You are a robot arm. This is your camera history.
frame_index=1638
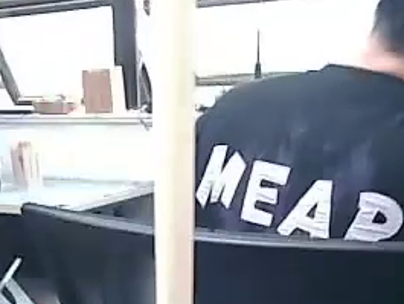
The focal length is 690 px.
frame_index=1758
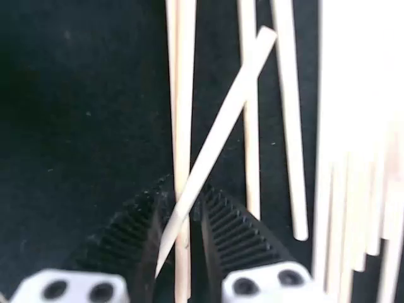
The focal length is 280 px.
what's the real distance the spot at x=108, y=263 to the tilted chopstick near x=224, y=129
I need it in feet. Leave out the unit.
0.2
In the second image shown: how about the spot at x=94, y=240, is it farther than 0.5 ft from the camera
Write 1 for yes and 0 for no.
0
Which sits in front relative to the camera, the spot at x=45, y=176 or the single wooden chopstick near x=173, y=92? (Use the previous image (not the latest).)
single wooden chopstick near x=173, y=92
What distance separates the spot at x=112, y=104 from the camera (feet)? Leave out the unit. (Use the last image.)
0.4
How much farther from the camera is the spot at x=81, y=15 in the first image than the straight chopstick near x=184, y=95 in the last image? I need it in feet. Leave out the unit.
8.3
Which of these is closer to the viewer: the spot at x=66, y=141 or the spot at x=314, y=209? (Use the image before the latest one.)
spot at x=314, y=209
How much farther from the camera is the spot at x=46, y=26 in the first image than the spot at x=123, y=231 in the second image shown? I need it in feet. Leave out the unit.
8.6
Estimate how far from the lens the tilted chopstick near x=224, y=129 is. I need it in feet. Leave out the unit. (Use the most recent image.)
0.4
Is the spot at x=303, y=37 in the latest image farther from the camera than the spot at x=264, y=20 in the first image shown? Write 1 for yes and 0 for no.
0
